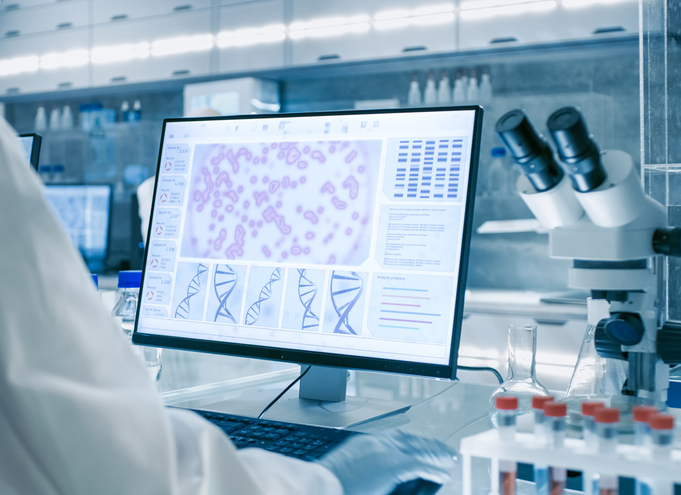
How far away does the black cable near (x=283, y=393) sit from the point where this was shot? In this image, the depth of the black cable near (x=283, y=393) is roughly 1.65 meters.
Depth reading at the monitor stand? The depth at the monitor stand is 1.64 meters.
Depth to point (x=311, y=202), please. Point (x=311, y=202) appears at a camera distance of 1.59 meters.
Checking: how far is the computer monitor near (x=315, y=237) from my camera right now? Relative to the camera, the computer monitor near (x=315, y=237) sits at a depth of 1.57 meters.
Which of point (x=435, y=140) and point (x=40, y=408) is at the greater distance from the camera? Seen from the camera, of point (x=435, y=140) and point (x=40, y=408) the further one is point (x=435, y=140).
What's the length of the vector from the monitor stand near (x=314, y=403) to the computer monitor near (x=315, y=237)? Measured in 3D, the distance from the monitor stand near (x=314, y=403) to the computer monitor near (x=315, y=237) is 0.28 meters.
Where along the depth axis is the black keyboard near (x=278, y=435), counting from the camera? Seen from the camera, the black keyboard near (x=278, y=435) lies at a depth of 1.43 meters.
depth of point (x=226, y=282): Point (x=226, y=282) sits 1.63 meters from the camera.
